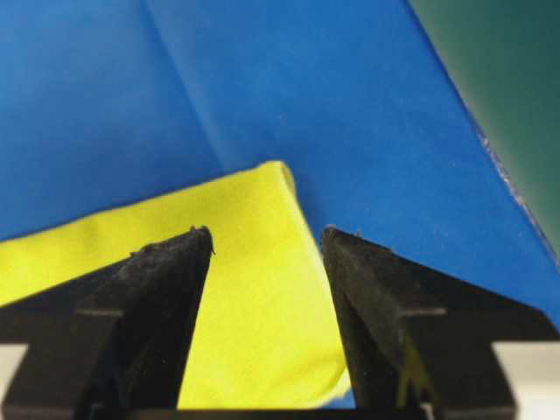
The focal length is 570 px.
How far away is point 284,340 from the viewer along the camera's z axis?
316mm

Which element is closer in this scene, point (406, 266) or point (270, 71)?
point (406, 266)

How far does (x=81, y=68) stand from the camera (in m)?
0.375

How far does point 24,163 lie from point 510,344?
1.093 ft

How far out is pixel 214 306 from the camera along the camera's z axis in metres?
0.320

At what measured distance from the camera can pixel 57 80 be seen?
370 mm

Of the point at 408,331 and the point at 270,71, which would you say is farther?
the point at 270,71

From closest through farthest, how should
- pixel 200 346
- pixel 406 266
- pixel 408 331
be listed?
pixel 408 331, pixel 406 266, pixel 200 346

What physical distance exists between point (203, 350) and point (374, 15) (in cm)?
26.4

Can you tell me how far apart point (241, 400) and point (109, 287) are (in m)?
0.219

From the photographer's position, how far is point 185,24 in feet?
1.289

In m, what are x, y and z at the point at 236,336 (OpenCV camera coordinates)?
(-0.022, 0.066, 0.315)

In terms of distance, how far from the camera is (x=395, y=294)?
0.316 ft

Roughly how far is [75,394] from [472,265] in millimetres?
307

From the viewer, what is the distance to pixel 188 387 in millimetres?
304

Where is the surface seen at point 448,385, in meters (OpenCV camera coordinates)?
(0.023, 0.023, 0.077)

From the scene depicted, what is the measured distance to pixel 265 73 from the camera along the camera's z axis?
15.15 inches

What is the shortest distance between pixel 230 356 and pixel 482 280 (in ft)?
0.518

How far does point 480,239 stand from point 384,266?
0.262 meters

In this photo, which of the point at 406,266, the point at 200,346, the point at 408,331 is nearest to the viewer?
the point at 408,331

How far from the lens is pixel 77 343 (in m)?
0.079

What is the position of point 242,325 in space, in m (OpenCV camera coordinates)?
(-0.019, 0.060, 0.318)
